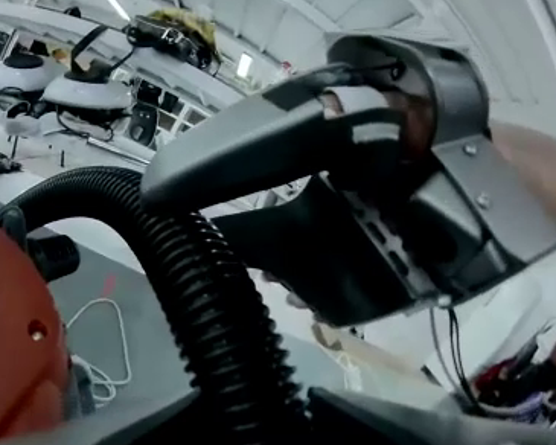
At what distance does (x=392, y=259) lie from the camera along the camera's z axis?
119mm

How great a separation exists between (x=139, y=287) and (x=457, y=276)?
857 mm

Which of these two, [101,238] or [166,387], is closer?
[166,387]

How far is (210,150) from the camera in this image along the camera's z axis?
0.101 m

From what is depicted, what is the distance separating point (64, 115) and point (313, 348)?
1.459m

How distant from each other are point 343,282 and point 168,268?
9.3 centimetres

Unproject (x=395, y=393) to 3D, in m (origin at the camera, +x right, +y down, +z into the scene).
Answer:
(0.793, 1.052, 1.139)

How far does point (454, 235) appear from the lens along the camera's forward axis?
8.4 centimetres

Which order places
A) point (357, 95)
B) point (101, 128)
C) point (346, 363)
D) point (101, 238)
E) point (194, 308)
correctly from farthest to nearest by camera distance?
point (346, 363) > point (101, 238) > point (101, 128) > point (357, 95) > point (194, 308)

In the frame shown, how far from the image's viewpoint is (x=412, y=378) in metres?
1.630

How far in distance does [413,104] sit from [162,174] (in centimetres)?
12.1

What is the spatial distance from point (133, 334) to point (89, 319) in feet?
0.428

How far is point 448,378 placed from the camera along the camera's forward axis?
1.943 metres

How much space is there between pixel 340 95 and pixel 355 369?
1314mm

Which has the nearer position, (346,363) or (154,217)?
(154,217)

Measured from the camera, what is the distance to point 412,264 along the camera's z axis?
11.4 centimetres

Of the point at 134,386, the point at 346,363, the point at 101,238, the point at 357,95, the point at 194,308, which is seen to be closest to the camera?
the point at 194,308

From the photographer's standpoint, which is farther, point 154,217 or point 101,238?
point 101,238

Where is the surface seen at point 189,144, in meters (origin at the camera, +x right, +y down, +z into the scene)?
(-0.041, -0.038, 0.105)

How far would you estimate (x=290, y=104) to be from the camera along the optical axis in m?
0.101

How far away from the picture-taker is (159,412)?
0.154 feet

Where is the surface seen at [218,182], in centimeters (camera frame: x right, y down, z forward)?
(-2.7, -1.9, 10.4)

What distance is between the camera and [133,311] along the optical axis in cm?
58.5
